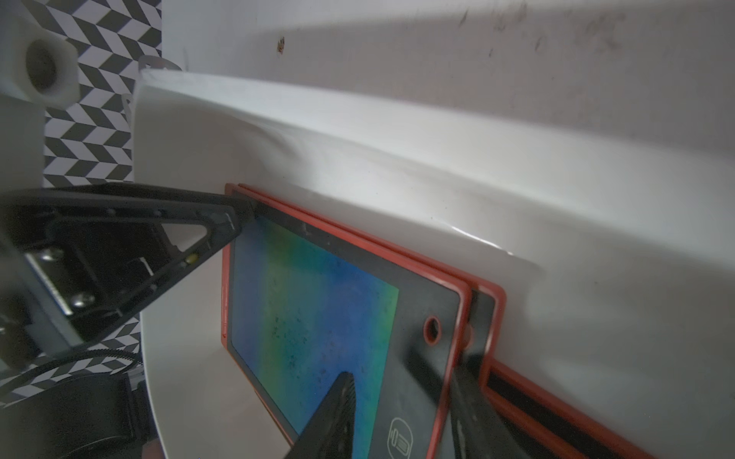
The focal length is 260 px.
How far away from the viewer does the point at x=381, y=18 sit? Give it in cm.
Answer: 12.7cm
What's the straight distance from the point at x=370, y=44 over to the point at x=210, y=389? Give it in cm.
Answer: 26.1cm
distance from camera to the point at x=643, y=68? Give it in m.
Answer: 0.074m
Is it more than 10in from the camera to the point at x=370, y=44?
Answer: no
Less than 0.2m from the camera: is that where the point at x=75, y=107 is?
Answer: no
